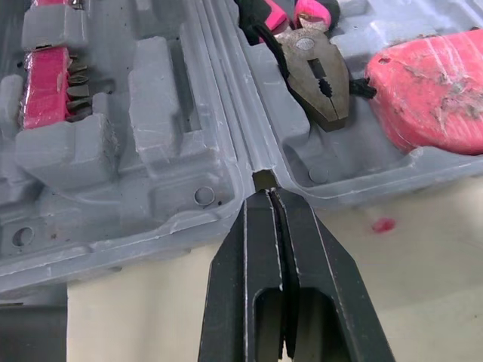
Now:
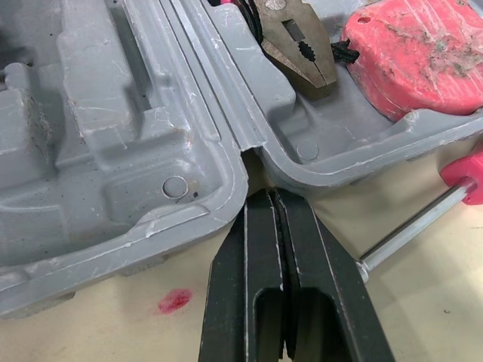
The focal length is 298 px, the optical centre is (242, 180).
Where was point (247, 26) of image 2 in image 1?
[277, 63]
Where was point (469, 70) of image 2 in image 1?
[481, 112]
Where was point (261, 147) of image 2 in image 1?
[271, 170]
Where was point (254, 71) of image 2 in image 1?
[277, 104]
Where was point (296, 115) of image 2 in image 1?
[312, 142]
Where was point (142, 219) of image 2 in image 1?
[170, 219]
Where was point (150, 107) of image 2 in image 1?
[191, 129]
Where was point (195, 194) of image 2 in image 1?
[220, 202]
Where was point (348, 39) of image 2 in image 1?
[368, 77]
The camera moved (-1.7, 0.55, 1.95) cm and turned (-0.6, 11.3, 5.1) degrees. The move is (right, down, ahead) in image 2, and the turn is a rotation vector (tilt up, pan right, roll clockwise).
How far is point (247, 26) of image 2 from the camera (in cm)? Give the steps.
Match in image 1: (277, 63)
Lens distortion: small
Without the rotation = (277, 63) rotated by (0.6, -11.3, -5.1) degrees = (207, 59)
Shift in x = 207 - 247 = -40 px
Pixels from centre = 207 - 242 = -35 px
Depth = (focal length · move right - pixels from centre · move ahead) / shift = (298 · (-1.7) - (-35) · 1.95) / (-40) = (-506.6 - (-68.25)) / (-40) = -438.35 / (-40) = 11.0 cm
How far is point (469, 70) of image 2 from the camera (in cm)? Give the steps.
Match in image 1: (481, 112)
Lens distortion: small
Without the rotation = (481, 112) rotated by (0.6, -11.3, -5.1) degrees = (391, 101)
Shift in x = 391 - 469 = -78 px
Pixels from centre = 391 - 242 = 149 px
Depth = (focal length · move right - pixels from centre · move ahead) / shift = (298 · (-1.7) - 149 · 1.95) / (-78) = (-506.6 - 290.55) / (-78) = -797.15 / (-78) = 10.2 cm
